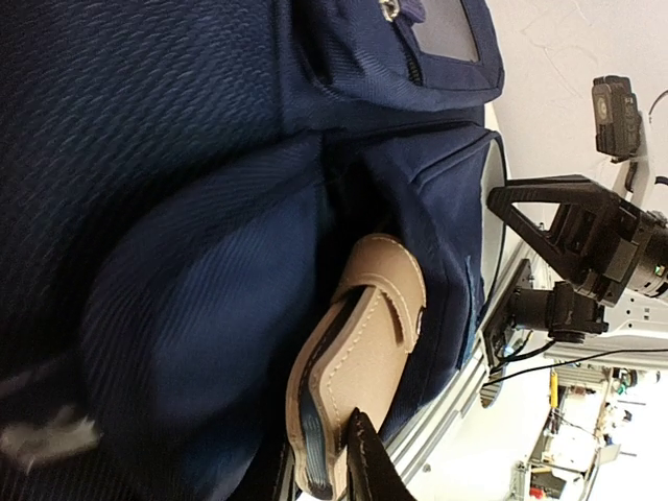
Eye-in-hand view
1. What is the distance between the camera and the point at (318, 136), in mm? Number only.
99
2. Is the point at (520, 336) less than 1000 millimetres out from the lens? Write 1 for yes and 0 for no.
1
3. depth from camera for the point at (495, 463)
Give it in mm. Number only.
525
4. How much is the distance from the point at (548, 58) to the tan sandal located at (365, 344), in mm? Number only.
574
